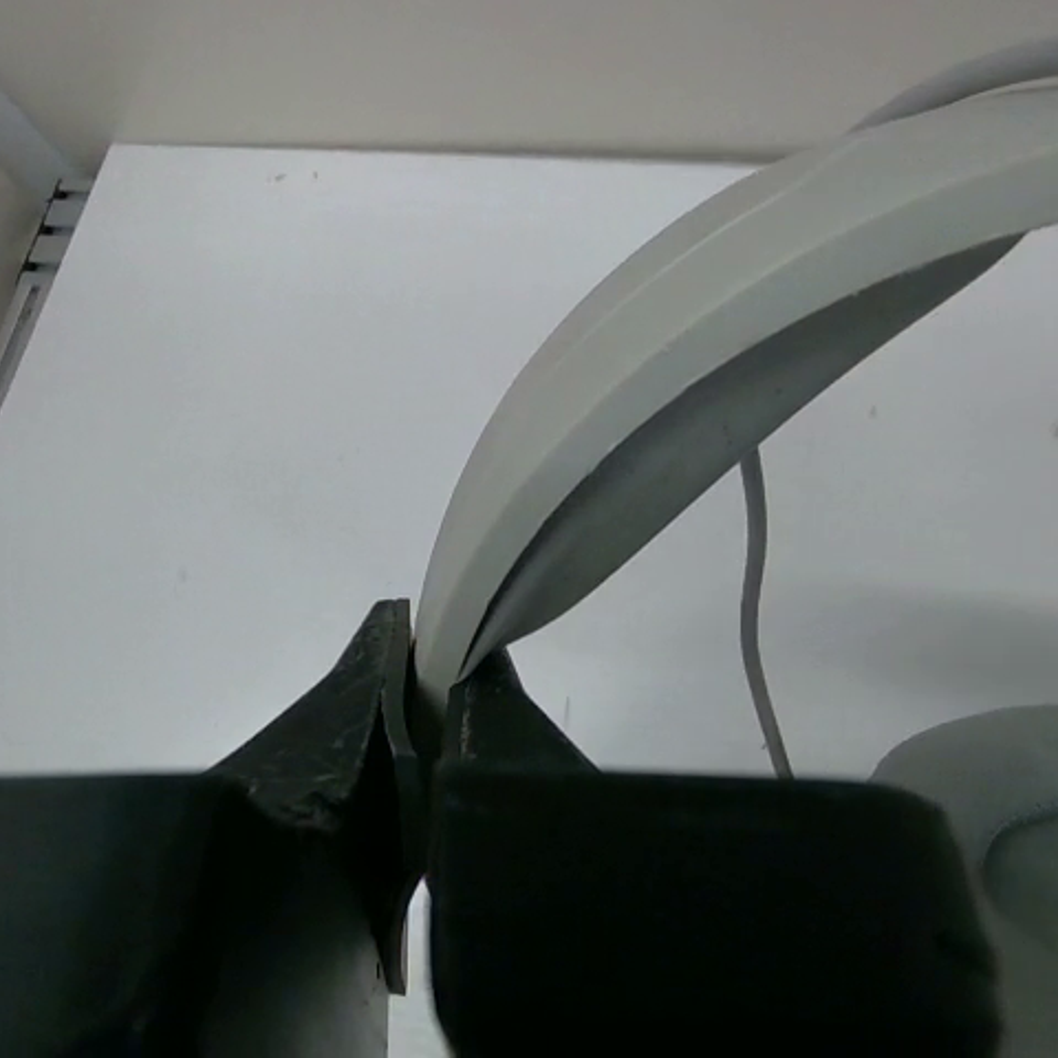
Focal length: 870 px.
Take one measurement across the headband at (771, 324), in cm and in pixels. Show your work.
True size ≈ 2.6 cm
Edge pixels: (696, 207), (817, 394)
Apparent size = sqrt((817 - 696)^2 + (394 - 207)^2) = 223 px
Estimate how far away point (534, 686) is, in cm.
40.6
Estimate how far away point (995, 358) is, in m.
0.417
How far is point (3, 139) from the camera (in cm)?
56.9
